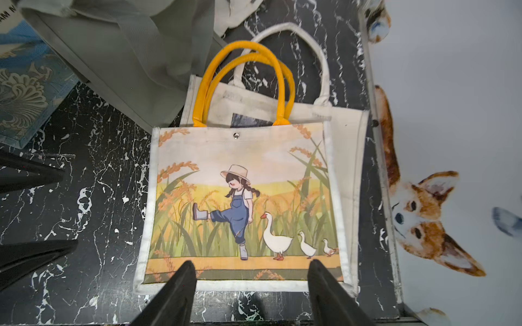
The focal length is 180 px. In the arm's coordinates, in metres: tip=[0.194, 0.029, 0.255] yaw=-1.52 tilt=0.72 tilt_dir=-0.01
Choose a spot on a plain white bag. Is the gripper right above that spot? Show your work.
Plain white bag: pixel (347, 141)
Spot straight below the gripper: (247, 233)
Offset right in the image ≈ 0.192 m
Offset up in the image ≈ 0.156 m
Image right, in the arm's axes = (cos(yaw), sin(yaw)) = (cos(-1.52), sin(-1.52)) = (0.051, -0.999)
Image up, in the arm's axes = (-sin(yaw), cos(yaw)) = (0.999, 0.051)
Move = offset right × image right + offset up × image up = 0.192 × (0.051, -0.999) + 0.156 × (0.999, 0.051) = (0.166, -0.184) m
Target = tip + move = (0.194, 0.029) + (0.166, -0.184) = (0.360, -0.155) m
Distance to move = √(0.166² + (-0.184)²) = 0.248 m
Lined up (within 0.02 m)? 0.248 ≥ 0.02, so no
